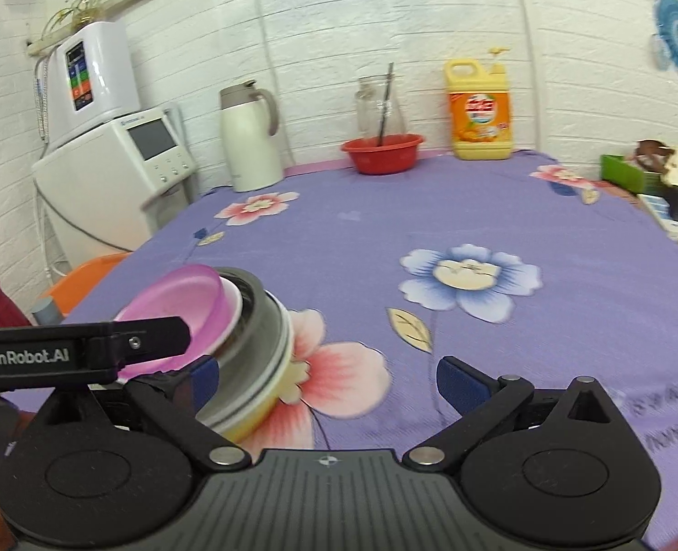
Question: For this image, determine the depth of the yellow dish at (256, 417). Measure in millimeters. Tell me briefly.
Answer: Roughly 191 mm.

Question: For this image, determine the depth of the spot at pixel (469, 39). Measure in millimeters. Tell me briefly.
Answer: Roughly 631 mm.

Question: For this image, determine the depth of the spot at pixel (509, 398). Measure in millimeters. Tell me briefly.
Answer: Roughly 78 mm.

Question: For this image, determine the depth of the spot at pixel (288, 213). Measure in millimeters. Tell me briefly.
Answer: Roughly 553 mm.

Question: For this image, determine the depth of the spot at pixel (186, 183). Measure in millimeters. Tell me briefly.
Answer: Roughly 890 mm.

Question: For this image, determine the depth of the spot at pixel (289, 13). Measure in millimeters. Tell me briefly.
Answer: Roughly 643 mm.

Question: Work out how far the spot at pixel (245, 484) is from the camera's viewpoint. Measure in millimeters. Tell me briefly.
Answer: Maybe 48 mm.

